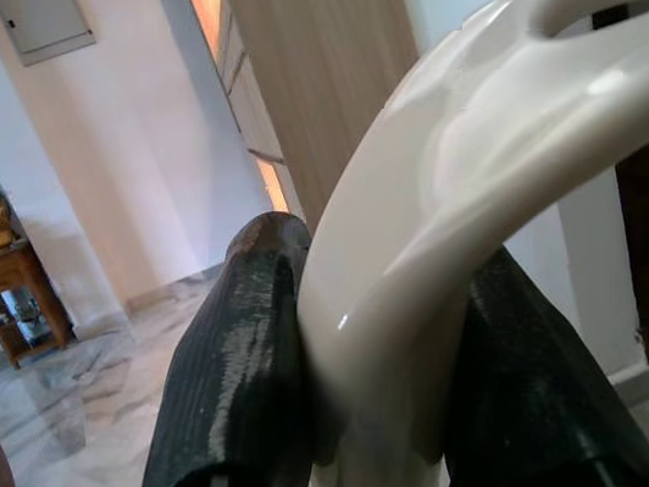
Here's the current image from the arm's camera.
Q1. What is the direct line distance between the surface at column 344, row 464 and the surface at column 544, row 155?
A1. Approx. 5 centimetres

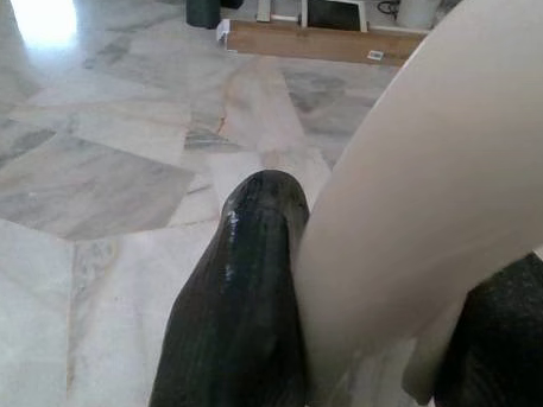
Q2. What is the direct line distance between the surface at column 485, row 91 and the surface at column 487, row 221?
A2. Approx. 2 centimetres

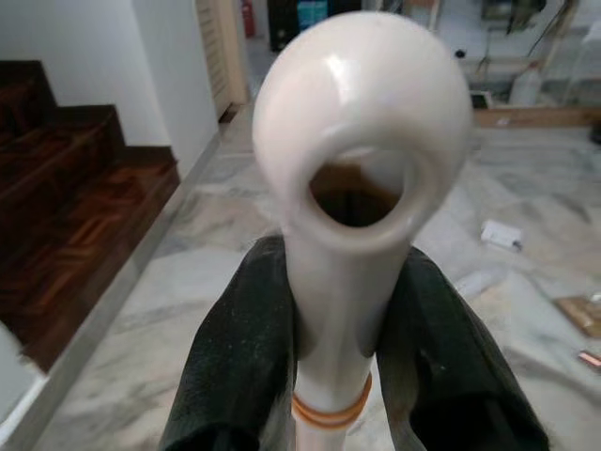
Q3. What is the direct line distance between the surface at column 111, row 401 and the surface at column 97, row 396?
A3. Approx. 4 centimetres

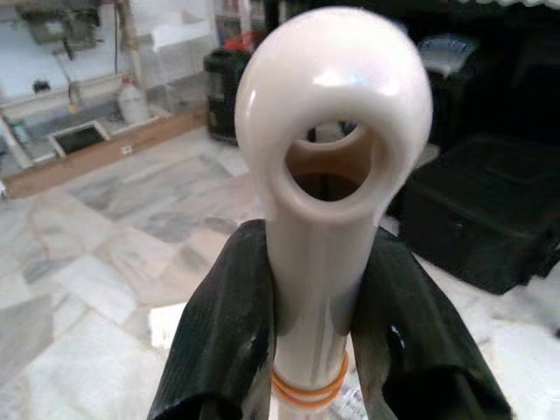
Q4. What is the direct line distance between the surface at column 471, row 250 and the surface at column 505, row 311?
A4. Approx. 18 centimetres

